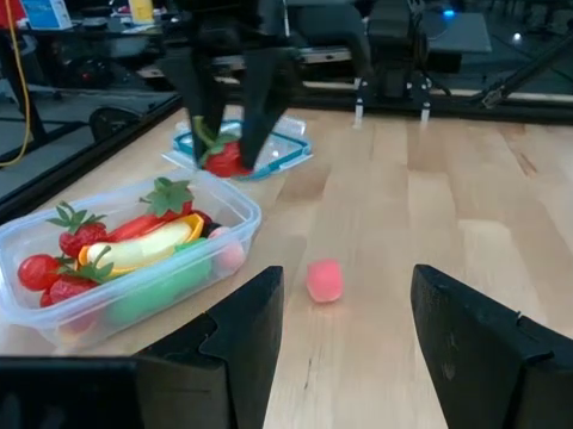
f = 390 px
> Looking at the gripper, is the small red fruit at (37, 269) off to its left or its right?
That's left.
> What lateral offset separates the tupperware at (90, 316) from the gripper's fingertips?
Just about 143 mm to the left.
> Hey, is the strawberry at (85, 232) within 100 mm of your fingertips right now? Return a boolean.
False
> What advance is still needed to bring the fingertips level with the tupperware at (90, 316)?
Around 100 mm forward.
